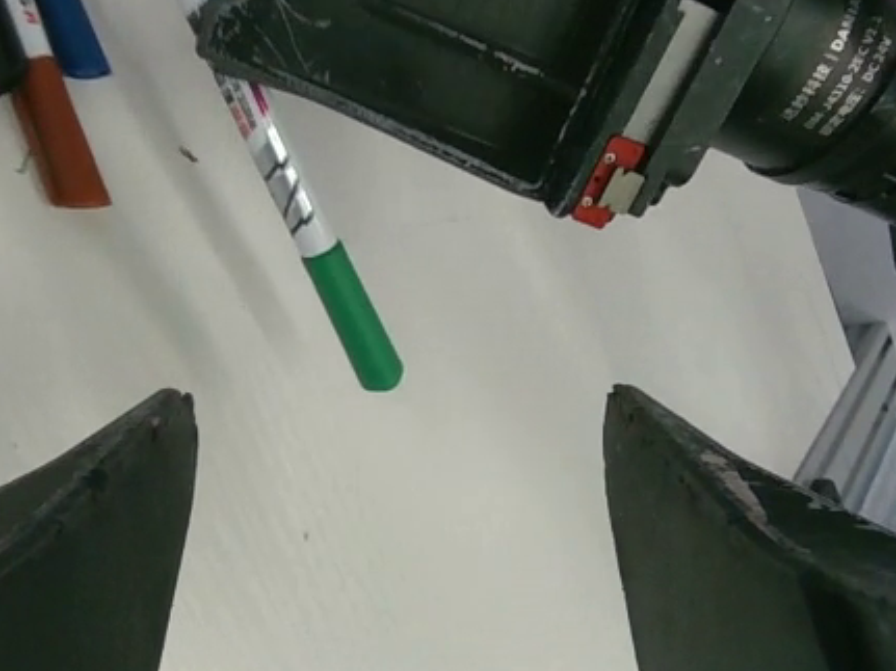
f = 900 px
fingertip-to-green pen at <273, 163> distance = 80mm.
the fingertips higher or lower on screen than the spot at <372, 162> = Lower.
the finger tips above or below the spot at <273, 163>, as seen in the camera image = Below.
